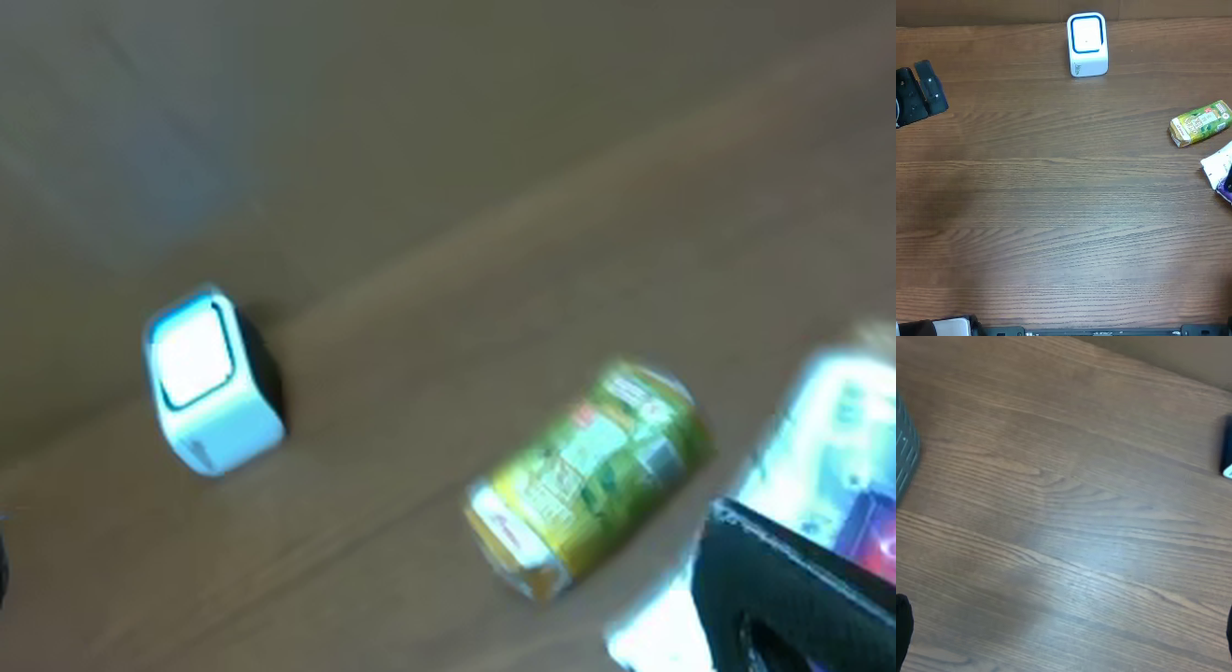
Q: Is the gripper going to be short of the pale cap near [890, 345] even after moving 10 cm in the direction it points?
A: Yes.
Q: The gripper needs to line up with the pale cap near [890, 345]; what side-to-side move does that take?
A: Right: 25.7 cm.
